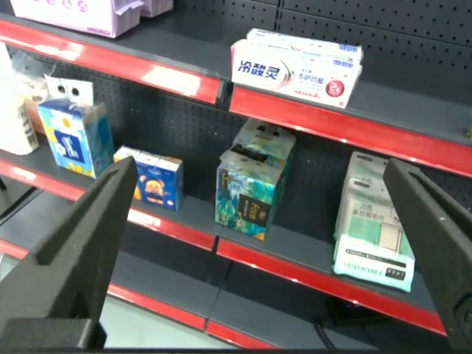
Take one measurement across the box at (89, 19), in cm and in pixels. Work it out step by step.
Physical size ≈ 19.1 cm
Edges: (29, 19), (139, 19)
Size in the image = 139 − 29 = 110 px
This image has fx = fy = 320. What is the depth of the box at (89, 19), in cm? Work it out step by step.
Depth = focal length × physical size ÷ size in the image = 320 × 19.1 ÷ 110 = 55.6 cm
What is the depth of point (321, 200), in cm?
91.7
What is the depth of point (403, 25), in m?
0.637
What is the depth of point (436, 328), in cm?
70.1
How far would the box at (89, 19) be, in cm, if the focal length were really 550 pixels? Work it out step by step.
Depth = focal length × physical size ÷ size in the image = 550 × 19.1 ÷ 110 = 95.5 cm
